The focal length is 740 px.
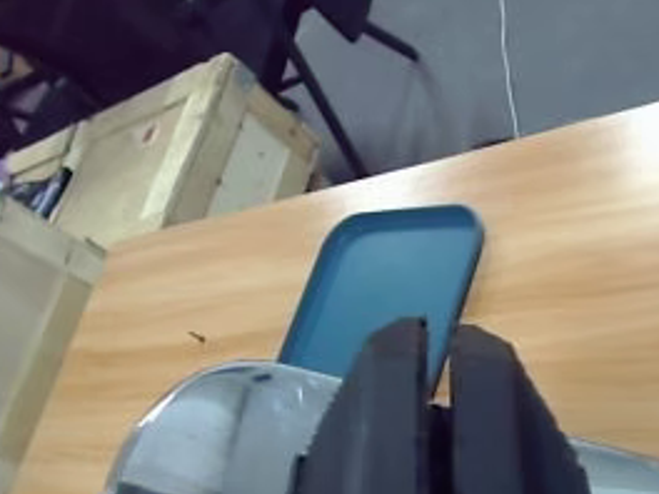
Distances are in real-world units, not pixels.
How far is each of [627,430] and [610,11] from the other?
1.59 m

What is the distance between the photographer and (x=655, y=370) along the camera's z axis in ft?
1.32

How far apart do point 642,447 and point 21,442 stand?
944 mm

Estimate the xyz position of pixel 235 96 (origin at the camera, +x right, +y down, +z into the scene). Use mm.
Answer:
(-168, -272, 1481)

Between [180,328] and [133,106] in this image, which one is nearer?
[180,328]

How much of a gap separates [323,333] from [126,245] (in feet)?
1.34

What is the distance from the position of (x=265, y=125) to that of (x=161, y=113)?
0.652ft

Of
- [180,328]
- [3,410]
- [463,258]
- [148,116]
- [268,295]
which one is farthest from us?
[148,116]

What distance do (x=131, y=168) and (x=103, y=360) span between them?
0.73m

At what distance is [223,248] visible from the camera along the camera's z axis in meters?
0.79

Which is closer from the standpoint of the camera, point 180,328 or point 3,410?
point 180,328

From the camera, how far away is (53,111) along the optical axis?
225.1 cm

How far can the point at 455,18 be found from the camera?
2179 millimetres

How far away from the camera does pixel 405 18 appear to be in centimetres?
235.3

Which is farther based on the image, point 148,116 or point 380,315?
point 148,116

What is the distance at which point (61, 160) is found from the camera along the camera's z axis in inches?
69.67

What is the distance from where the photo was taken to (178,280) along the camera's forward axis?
815mm

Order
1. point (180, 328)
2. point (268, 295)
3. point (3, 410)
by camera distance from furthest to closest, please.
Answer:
point (3, 410)
point (180, 328)
point (268, 295)

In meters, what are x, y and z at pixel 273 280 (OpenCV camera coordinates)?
(-0.051, 0.032, 0.701)

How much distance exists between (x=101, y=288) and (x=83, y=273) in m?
0.31

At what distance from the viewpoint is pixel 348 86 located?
93.69 inches

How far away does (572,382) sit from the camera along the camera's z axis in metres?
0.43

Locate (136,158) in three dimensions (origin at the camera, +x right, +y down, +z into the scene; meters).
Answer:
(-0.358, -0.158, 1.506)
